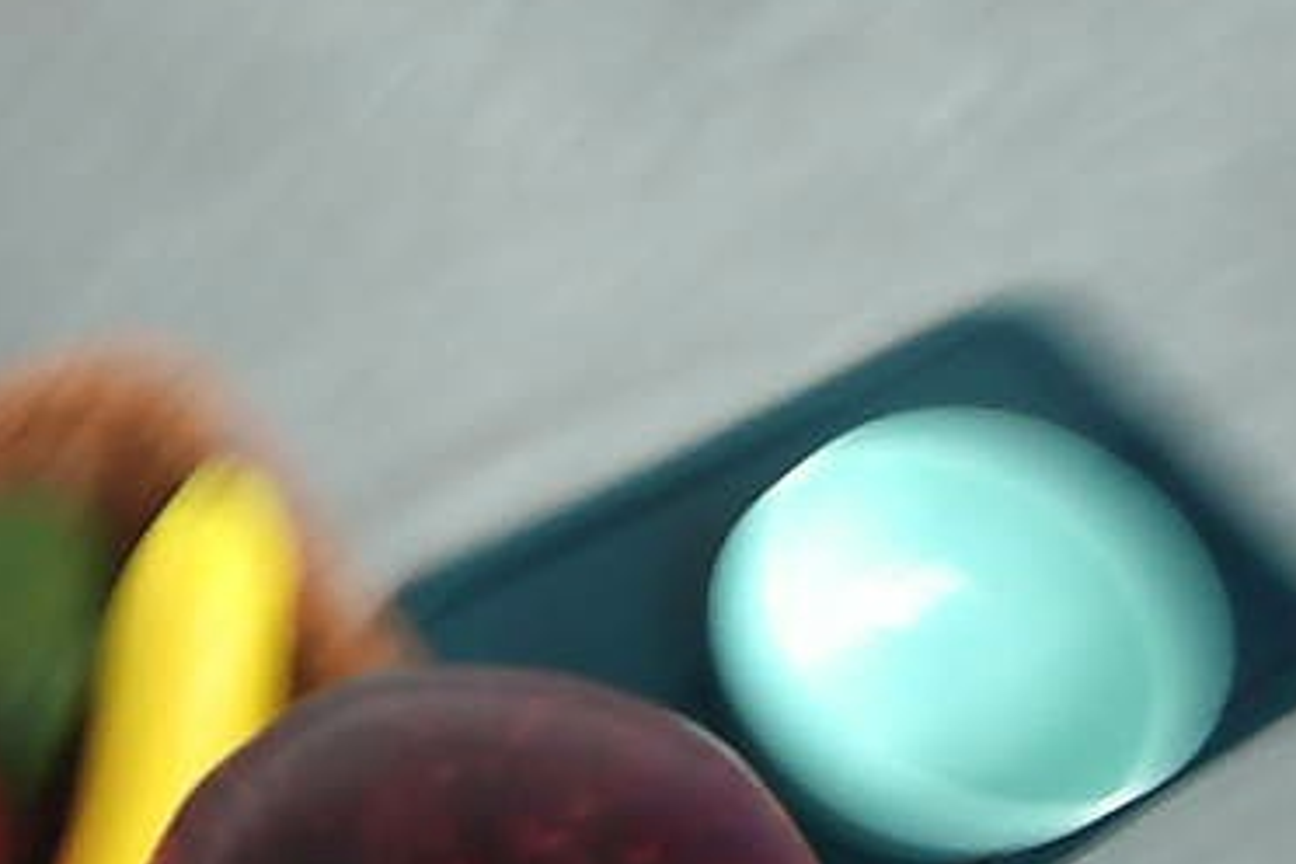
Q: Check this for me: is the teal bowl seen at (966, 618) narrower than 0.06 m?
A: no
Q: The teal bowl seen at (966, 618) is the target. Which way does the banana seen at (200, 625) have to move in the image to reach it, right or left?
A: right
